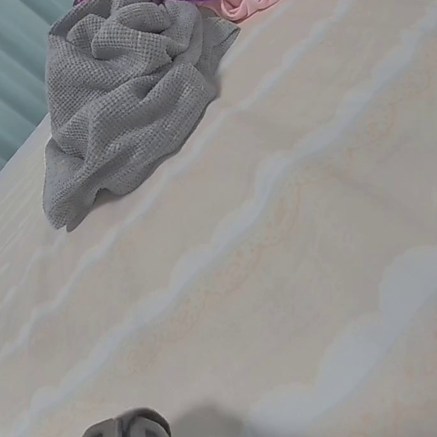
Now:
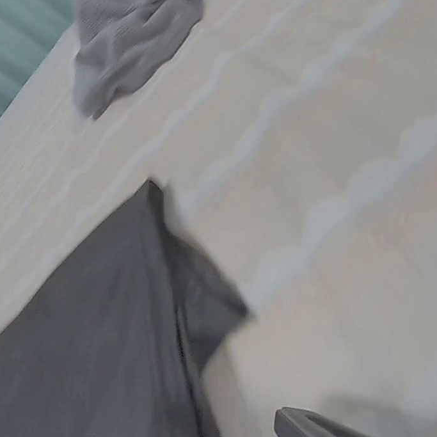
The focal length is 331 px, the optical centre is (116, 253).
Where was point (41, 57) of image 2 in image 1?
[26, 135]
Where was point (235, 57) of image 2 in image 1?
[294, 160]
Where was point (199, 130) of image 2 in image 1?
[244, 301]
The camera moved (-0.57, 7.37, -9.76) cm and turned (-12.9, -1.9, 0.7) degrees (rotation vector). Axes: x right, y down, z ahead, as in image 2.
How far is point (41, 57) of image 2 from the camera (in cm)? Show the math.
In image 1: (26, 135)
Lens distortion: too large to triangulate
Depth by eye ≈ 138.9 cm
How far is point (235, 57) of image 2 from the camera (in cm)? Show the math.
In image 1: (294, 160)
Lens distortion: too large to triangulate
Depth by eye ≈ 21.4 cm
